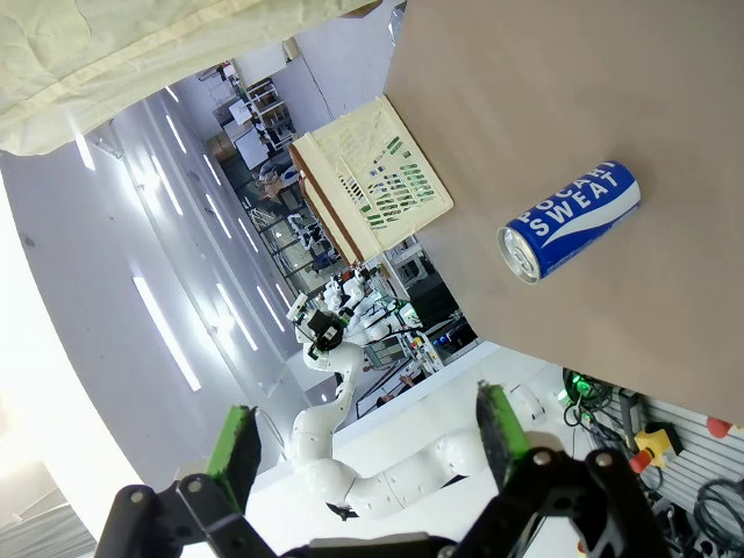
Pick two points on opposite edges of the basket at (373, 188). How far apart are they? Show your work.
True size ≈ 25.1 cm
Edges: (331, 122), (404, 239)
Size in pixels = √((404 − 331)² + (239 − 122)²) = 138 px
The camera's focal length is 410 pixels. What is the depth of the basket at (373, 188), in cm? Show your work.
Depth = focal length × true size / size in pixels = 410 × 25.1 / 138 = 74.6 cm
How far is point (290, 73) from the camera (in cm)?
501.0
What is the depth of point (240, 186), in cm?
586.4
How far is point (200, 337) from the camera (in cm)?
400.4
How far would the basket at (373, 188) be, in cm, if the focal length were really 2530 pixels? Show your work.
Depth = focal length × true size / size in pixels = 2530 × 25.1 / 138 = 460.2 cm
